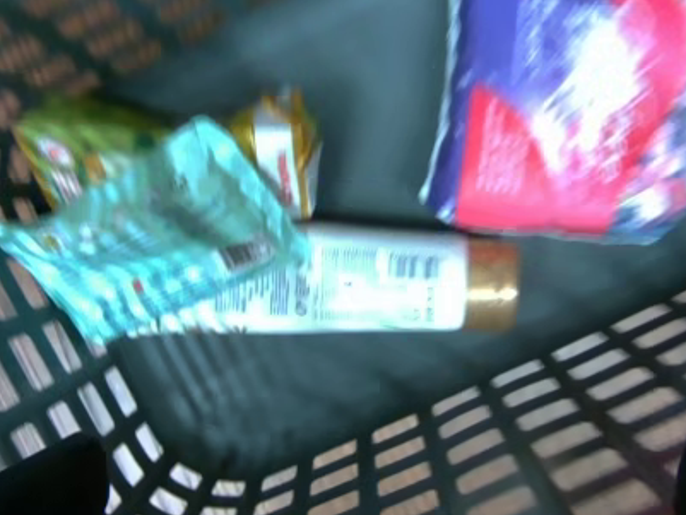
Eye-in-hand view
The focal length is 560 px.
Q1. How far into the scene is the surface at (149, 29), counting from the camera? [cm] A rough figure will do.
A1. 27cm

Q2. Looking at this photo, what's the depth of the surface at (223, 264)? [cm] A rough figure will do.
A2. 27cm

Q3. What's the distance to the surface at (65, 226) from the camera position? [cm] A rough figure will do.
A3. 27cm

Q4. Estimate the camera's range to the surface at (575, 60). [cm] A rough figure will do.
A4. 24cm

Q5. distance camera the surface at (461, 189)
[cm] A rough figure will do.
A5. 26cm

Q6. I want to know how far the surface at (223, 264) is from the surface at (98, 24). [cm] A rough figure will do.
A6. 12cm

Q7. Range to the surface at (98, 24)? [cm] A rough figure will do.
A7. 25cm

